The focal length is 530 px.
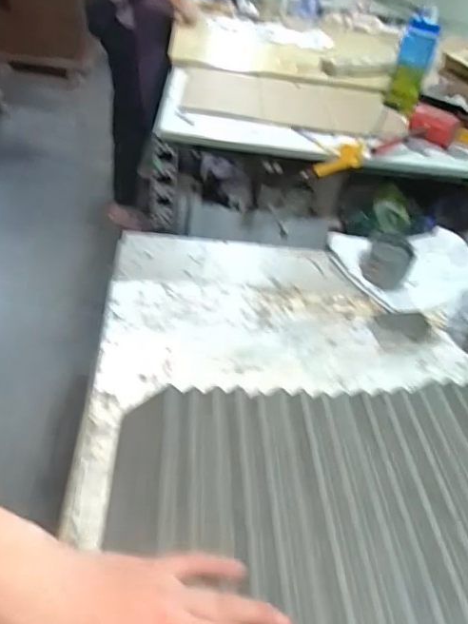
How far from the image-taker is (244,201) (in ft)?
5.490

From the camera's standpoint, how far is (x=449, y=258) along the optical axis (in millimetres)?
811

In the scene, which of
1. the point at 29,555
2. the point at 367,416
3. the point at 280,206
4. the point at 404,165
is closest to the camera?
the point at 29,555

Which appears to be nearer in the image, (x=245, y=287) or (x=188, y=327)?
(x=188, y=327)

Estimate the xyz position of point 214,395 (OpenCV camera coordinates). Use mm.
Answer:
(-17, 75, 494)

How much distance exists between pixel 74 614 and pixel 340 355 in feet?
1.375

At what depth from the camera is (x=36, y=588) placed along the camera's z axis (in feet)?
0.971

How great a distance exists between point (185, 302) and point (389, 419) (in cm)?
29.8

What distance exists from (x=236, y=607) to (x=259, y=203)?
1432mm

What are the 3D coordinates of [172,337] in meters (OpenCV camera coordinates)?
(-0.070, 0.029, 0.623)

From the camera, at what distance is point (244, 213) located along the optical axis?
1719 millimetres

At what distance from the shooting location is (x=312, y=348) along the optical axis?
64.4 cm

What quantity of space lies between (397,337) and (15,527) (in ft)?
1.612

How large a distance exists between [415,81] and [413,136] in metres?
0.497

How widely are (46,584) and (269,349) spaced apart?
1.229ft

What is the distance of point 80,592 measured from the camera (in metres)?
0.304

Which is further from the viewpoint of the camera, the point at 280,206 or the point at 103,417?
the point at 280,206

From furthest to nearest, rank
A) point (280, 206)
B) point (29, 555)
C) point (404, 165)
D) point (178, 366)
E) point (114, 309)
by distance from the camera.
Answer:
point (280, 206) > point (404, 165) > point (114, 309) > point (178, 366) > point (29, 555)

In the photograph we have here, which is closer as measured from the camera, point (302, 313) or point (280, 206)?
point (302, 313)

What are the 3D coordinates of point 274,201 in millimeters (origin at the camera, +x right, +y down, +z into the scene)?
(125, -345, 1641)

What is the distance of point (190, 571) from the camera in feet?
1.144

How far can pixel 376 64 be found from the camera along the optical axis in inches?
70.41

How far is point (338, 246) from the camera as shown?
80.7 cm
